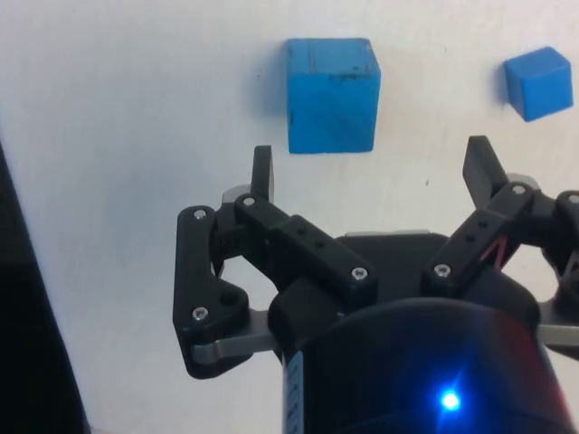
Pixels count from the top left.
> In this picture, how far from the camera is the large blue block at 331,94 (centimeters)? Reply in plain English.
The large blue block at 331,94 has a depth from the camera of 30.0 centimeters.
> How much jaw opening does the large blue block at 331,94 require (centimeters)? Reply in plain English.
To grasp the large blue block at 331,94, the gripper must open about 5.0 centimeters.
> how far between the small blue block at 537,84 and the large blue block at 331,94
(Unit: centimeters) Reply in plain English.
The small blue block at 537,84 and the large blue block at 331,94 are 12.6 centimeters apart.
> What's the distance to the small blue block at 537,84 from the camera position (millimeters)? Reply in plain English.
The distance between the lens and the small blue block at 537,84 is 326 millimeters.
